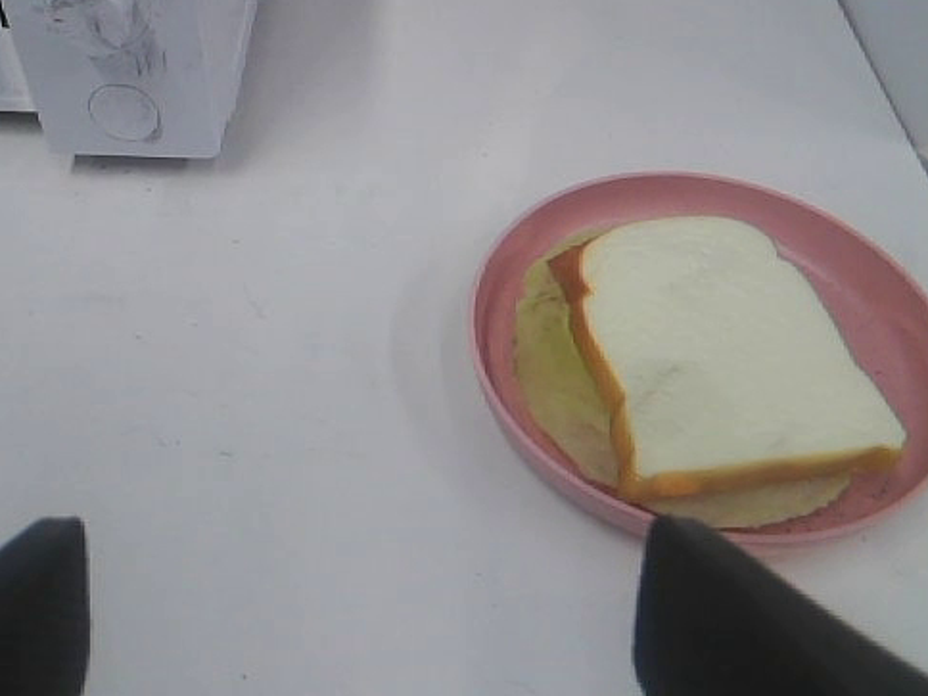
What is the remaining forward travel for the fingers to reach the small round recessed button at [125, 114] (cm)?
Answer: About 40.7 centimeters along the axis.
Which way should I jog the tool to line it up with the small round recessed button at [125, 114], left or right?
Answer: Left for the small round recessed button at [125, 114].
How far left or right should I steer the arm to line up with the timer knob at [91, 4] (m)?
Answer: Should be 0.115 meters left.
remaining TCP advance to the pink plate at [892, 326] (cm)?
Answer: Around 30.8 centimeters to go.
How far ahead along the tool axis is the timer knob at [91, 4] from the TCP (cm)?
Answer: Still 35.7 centimeters.
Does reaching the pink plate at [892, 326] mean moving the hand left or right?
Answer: Pretty sure it's right.
